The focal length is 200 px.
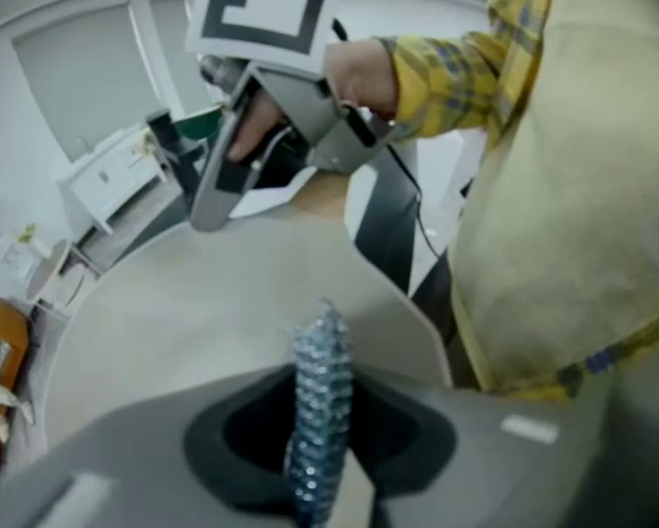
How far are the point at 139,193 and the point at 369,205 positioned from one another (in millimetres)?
3032

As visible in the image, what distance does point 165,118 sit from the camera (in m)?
0.212

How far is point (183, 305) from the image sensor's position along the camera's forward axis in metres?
0.173

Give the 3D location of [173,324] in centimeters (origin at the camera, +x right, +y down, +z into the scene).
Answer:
(-16.5, 6.4, 16.9)

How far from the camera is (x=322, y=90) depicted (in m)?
0.080

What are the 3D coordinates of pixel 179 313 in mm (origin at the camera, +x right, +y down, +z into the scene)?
(-157, 52, 172)

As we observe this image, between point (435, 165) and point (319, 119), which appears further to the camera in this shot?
point (435, 165)

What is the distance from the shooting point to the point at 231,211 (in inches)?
5.37

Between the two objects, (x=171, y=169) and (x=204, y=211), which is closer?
(x=204, y=211)

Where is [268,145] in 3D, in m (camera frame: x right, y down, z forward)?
(-0.037, -0.074, 0.109)

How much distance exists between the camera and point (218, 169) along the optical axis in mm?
105

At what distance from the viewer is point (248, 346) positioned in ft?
0.599

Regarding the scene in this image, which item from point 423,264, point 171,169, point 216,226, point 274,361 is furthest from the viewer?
point 423,264

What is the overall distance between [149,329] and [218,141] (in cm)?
19.3

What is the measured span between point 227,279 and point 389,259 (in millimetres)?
194

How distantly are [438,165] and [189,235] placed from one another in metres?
1.537

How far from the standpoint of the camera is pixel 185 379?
0.159 meters

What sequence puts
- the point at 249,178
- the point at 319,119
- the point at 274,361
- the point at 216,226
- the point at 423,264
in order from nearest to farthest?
the point at 319,119, the point at 249,178, the point at 216,226, the point at 274,361, the point at 423,264

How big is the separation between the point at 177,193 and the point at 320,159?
2466 mm

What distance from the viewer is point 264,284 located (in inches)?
7.15

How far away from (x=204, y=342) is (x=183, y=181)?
30.6cm

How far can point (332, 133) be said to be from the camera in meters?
0.118

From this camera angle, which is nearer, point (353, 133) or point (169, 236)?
point (353, 133)
